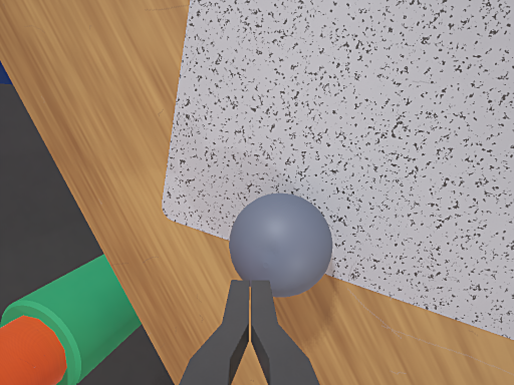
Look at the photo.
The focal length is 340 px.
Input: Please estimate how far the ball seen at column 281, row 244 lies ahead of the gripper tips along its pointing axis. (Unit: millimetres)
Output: About 18 mm, forward only.
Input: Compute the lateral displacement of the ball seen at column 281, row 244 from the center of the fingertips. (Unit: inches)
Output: Best guess: 0.6 in right.
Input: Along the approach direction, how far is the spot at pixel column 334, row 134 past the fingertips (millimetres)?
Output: Close to 71 mm.
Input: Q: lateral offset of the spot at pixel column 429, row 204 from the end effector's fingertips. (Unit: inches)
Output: 3.9 in right, more or less.
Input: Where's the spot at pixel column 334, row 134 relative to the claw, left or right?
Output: Pretty sure it's right.
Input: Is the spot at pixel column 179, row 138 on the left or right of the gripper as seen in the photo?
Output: Left, I think.
